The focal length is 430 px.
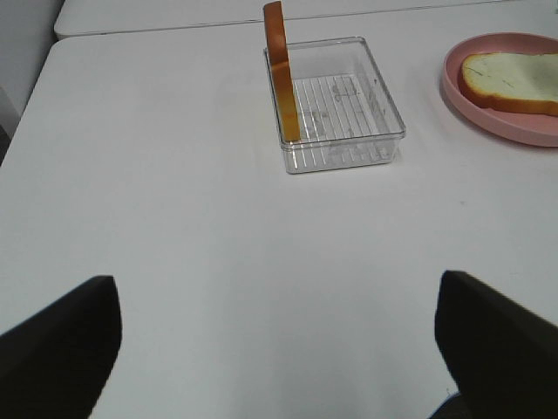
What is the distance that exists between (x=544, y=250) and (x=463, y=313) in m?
0.370

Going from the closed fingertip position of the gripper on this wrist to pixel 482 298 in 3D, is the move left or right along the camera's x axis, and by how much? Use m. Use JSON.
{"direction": "right", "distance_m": 0.047}

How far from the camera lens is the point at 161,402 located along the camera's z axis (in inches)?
13.13

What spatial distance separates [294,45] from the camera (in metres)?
0.567

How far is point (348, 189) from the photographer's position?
1.535 feet

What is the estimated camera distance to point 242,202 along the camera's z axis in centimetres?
46.1

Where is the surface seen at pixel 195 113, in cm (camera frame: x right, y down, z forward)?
(-10.6, -10.0, 55.9)

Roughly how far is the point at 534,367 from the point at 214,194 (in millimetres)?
406

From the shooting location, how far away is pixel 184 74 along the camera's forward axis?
61.3cm

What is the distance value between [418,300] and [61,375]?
0.342 meters

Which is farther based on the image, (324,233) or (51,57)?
(51,57)

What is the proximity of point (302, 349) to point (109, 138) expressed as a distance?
1.135 ft

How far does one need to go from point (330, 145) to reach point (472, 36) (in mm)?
360

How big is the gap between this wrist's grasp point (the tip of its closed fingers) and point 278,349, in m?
0.257

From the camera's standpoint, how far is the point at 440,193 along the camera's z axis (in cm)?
46.1

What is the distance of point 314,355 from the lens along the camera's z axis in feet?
1.159

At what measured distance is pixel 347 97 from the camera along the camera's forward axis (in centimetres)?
57.0

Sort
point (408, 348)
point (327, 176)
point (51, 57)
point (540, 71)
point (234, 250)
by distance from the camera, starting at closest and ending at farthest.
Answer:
point (408, 348)
point (234, 250)
point (327, 176)
point (540, 71)
point (51, 57)

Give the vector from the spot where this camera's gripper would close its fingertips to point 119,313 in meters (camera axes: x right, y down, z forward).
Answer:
(-0.044, 0.003, 0.000)

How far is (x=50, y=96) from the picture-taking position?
23.09 inches

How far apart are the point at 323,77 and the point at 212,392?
42.4 cm

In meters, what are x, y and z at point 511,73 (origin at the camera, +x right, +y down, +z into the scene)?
(0.296, -0.148, 0.551)

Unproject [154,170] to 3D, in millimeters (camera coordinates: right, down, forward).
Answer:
(-140, -23, 493)

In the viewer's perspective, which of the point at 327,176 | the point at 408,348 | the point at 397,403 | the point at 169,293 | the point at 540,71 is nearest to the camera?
the point at 397,403

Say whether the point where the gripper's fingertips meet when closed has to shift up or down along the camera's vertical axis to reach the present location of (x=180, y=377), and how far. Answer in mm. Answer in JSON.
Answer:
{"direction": "down", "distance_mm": 117}

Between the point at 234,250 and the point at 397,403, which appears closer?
the point at 397,403
